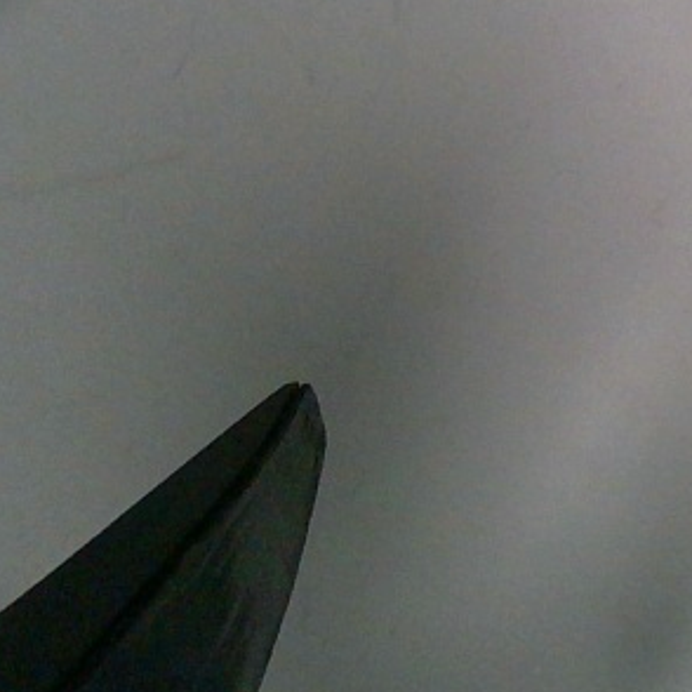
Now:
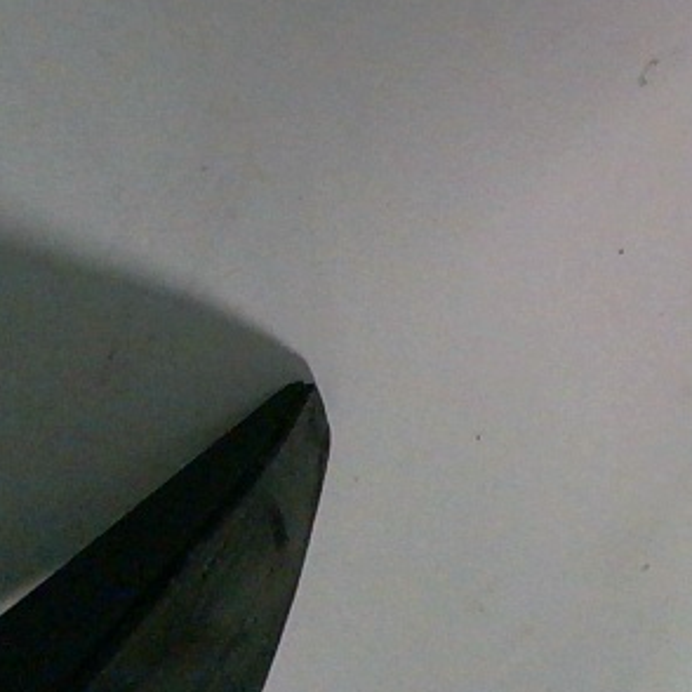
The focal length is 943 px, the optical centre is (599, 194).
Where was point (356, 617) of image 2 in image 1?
[574, 207]
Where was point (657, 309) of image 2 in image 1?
out of view
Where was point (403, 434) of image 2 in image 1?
[570, 76]
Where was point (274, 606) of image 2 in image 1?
on the gripper
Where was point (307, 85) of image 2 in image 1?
out of view
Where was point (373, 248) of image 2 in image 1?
out of view
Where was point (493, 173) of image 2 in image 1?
out of view
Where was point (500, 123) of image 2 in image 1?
out of view
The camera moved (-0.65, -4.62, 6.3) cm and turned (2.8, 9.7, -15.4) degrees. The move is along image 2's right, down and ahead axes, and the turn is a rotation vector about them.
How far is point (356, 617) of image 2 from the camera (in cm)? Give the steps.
Match in image 1: (574, 207)
Lens distortion: small
Without the rotation = (574, 207) rotated by (-2.8, -9.7, 15.4) degrees = (405, 224)
Disparity in y = 224 - 617 = -393 px
Pixels from centre = 224 - 194 = 30 px
Depth = (focal length × move down - pixels from centre × move ahead) / disparity = (943 × (-4.62) - 30 × 6.3) / (-393) = (-4356.66 - 189) / (-393) = -4545.66 / (-393) = 11.6 cm
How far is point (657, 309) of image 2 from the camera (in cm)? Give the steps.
Match in image 1: out of view, so can't triangulate
Depth ≈ 14.7 cm
